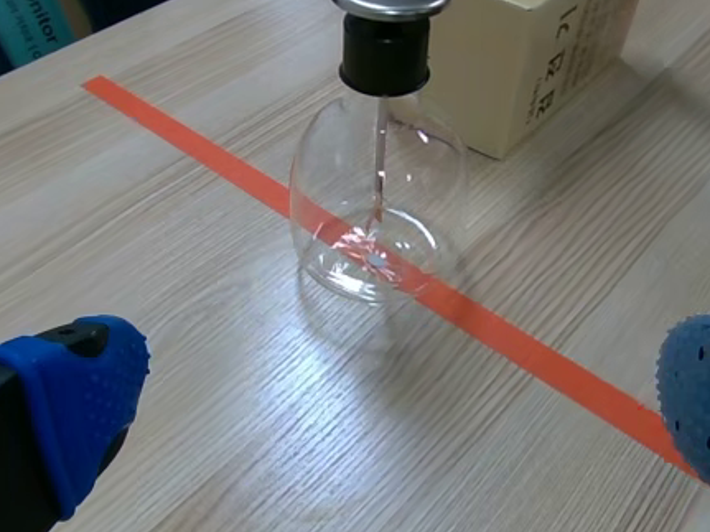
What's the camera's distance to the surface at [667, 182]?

41.8 cm.

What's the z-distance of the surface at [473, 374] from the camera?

31.9 cm.

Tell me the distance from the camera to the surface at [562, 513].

27.0 cm.

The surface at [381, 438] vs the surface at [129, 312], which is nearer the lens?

The surface at [381, 438].

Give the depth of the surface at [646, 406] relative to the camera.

30.5 cm.

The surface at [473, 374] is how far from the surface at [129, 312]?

18.6 cm.

